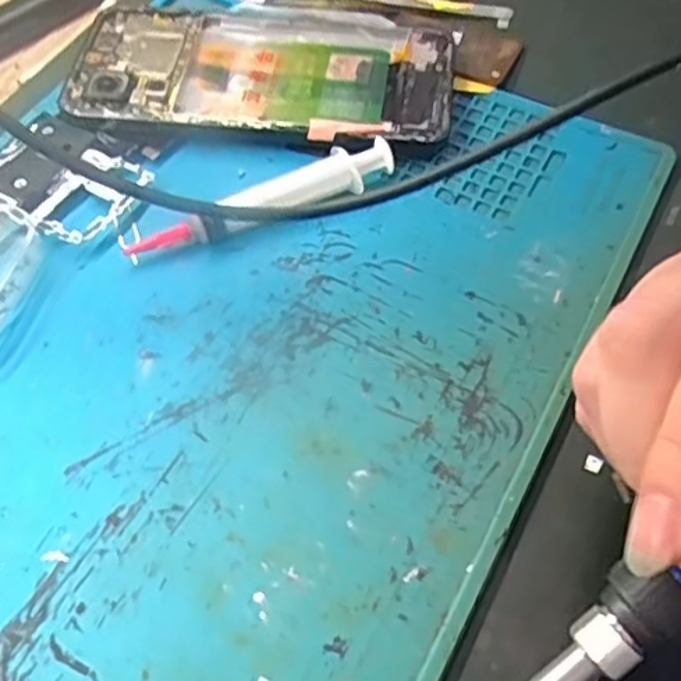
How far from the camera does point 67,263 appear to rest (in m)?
0.29

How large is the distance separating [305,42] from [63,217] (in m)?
0.13

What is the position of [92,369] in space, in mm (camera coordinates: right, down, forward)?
(-84, 10, 265)

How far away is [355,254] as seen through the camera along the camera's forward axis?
0.949 ft

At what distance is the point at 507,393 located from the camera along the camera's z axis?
254 millimetres

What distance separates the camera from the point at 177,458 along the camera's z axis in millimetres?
246

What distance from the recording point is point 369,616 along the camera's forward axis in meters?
0.22

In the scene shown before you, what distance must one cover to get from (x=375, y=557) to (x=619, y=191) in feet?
0.57

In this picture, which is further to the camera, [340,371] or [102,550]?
[340,371]

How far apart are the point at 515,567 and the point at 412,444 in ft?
0.16

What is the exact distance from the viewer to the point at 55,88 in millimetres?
333

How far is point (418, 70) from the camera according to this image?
0.33m

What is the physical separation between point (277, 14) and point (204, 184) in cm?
9.7

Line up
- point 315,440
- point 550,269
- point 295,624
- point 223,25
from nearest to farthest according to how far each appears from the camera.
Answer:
point 295,624 → point 315,440 → point 550,269 → point 223,25

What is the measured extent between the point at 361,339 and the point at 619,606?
138mm

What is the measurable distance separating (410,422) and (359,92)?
0.15 m

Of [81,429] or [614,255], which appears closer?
[81,429]

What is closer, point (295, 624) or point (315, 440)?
point (295, 624)

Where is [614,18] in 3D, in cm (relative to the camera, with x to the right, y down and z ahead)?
(13.1, -15.3, 37.3)

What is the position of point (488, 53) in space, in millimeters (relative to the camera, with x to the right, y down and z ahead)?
(66, -129, 352)

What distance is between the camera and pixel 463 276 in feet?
0.93

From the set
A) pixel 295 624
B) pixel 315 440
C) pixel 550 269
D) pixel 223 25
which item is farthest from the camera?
pixel 223 25

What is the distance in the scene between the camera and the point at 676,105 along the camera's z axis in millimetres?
322
